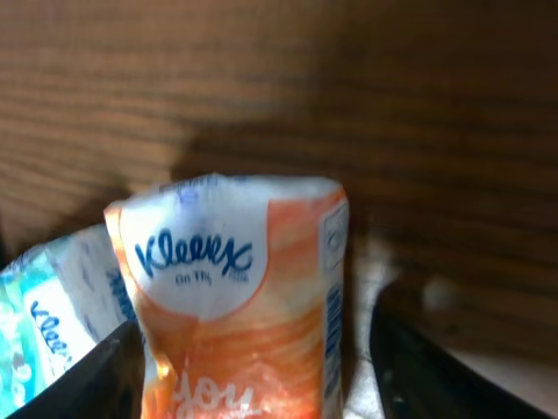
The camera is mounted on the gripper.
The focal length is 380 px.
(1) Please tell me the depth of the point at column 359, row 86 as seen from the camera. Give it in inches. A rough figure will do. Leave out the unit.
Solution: 3
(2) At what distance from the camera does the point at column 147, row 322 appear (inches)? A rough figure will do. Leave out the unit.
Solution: 3
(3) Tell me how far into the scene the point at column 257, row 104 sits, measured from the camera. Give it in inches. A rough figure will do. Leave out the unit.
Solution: 4
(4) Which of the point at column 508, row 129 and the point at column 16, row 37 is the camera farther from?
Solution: point at column 16, row 37
